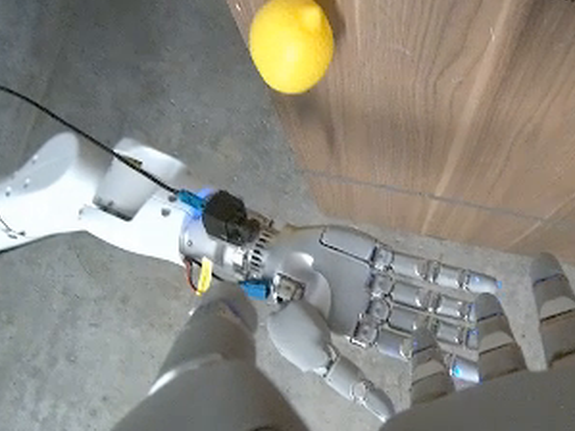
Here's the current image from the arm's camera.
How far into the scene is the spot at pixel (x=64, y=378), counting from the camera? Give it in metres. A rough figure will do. 1.14 m
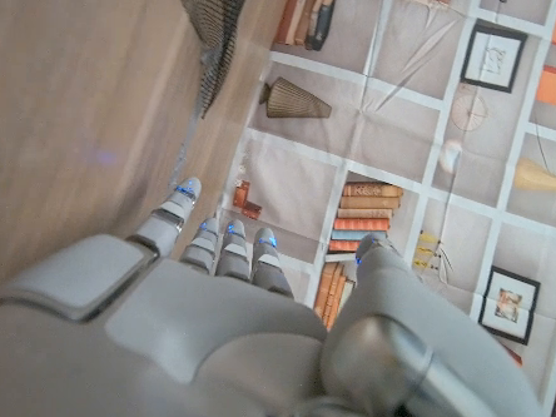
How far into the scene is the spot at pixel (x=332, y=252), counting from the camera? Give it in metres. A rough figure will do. 0.48 m
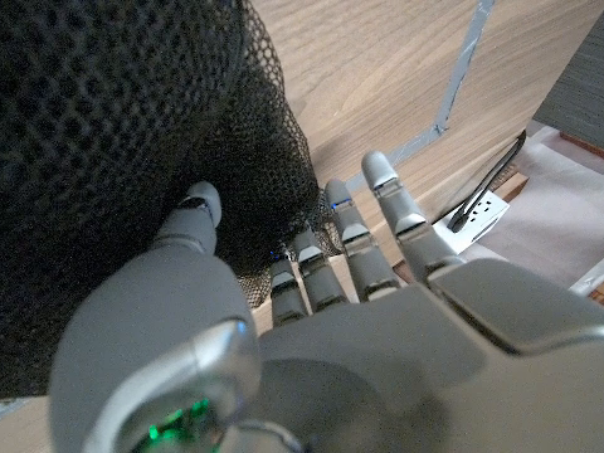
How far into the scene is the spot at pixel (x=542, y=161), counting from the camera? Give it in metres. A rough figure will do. 0.56 m
